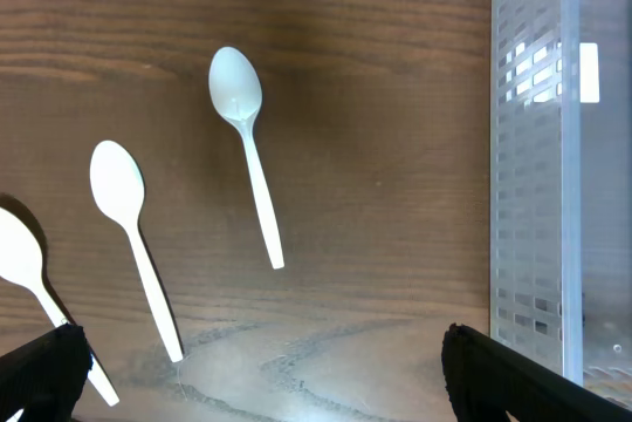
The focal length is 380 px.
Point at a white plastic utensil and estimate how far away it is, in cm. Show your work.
Pixel: (232, 76)
Endpoints: (224, 47), (279, 267)
Apparent span = sqrt((279 - 224)^2 + (267 - 47)^2) = 227 px
True span: about 16.9 cm
Distance from the camera = focal length * true span / apparent span = 380 * 16.9 / 227 = 28.3 cm
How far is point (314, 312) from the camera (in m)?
0.274
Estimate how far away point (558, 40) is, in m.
0.203
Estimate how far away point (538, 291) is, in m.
0.216
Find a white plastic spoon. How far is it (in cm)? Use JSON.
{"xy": [6, 240], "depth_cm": 27.0}
